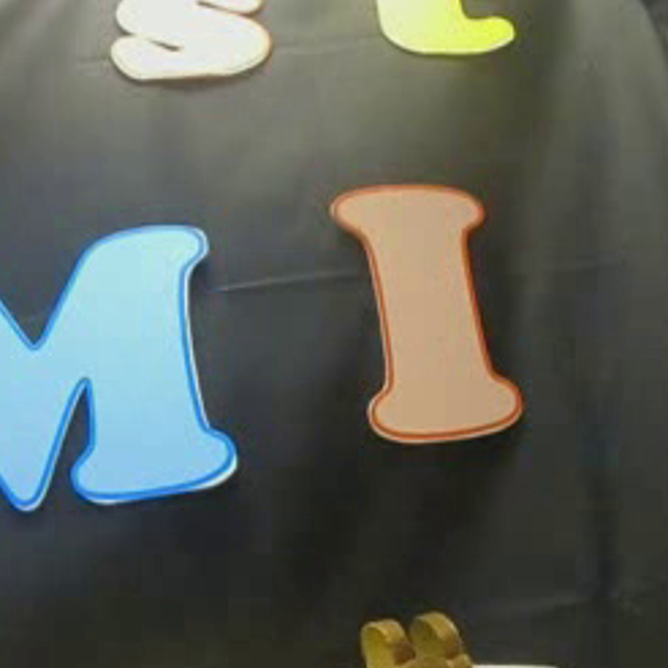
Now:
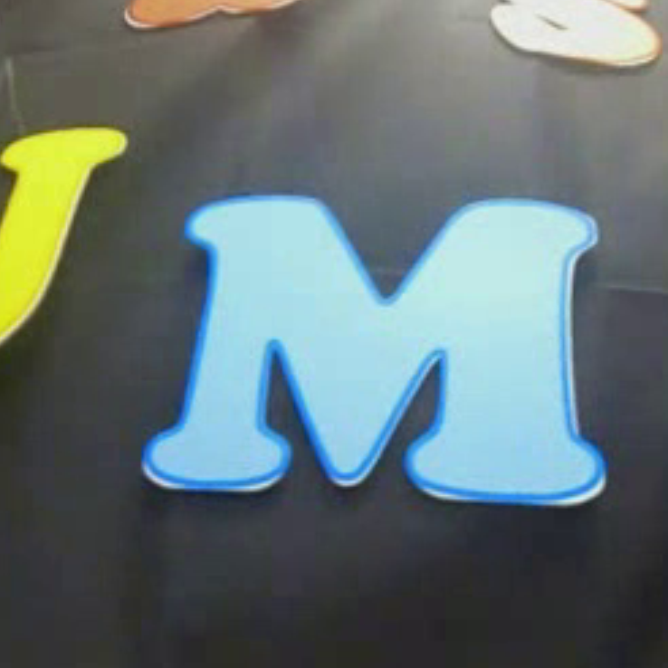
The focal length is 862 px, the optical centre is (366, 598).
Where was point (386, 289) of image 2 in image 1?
[34, 335]
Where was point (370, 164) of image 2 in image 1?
[15, 219]
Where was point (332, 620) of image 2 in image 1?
[42, 622]
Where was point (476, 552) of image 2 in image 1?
[148, 540]
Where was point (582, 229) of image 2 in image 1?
[194, 243]
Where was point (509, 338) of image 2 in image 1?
[140, 355]
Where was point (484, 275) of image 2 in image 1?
[113, 305]
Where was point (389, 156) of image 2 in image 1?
[31, 207]
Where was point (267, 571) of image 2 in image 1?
out of view
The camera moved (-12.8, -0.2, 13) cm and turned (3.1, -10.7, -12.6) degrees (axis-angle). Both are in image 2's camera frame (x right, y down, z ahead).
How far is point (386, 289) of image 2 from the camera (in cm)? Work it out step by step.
Same point in image 1: (34, 335)
Lens distortion: too large to triangulate
Depth by eye ≈ 68.7 cm
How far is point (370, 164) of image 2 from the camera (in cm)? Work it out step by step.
Same point in image 1: (15, 219)
Lens distortion: too large to triangulate
Depth by eye ≈ 71.8 cm
